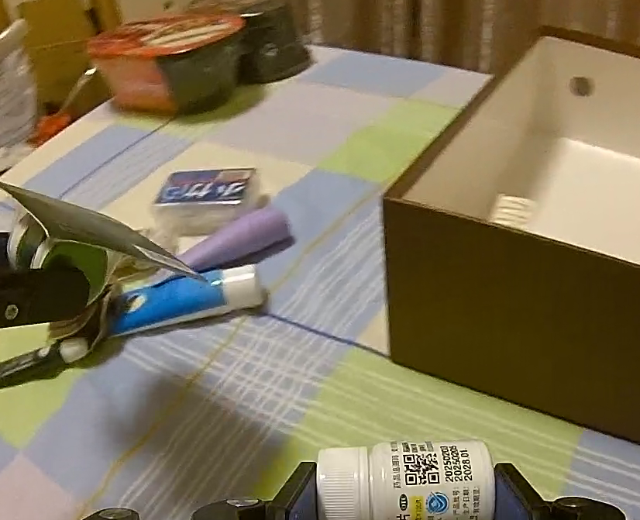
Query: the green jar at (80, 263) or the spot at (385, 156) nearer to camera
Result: green jar at (80, 263)
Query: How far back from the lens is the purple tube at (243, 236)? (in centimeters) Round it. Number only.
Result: 42
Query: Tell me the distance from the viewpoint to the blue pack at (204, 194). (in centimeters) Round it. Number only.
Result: 46
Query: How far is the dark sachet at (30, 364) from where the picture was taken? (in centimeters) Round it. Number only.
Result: 35
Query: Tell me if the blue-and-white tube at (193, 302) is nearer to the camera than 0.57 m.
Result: yep
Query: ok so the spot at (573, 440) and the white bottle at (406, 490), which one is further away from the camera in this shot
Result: spot at (573, 440)
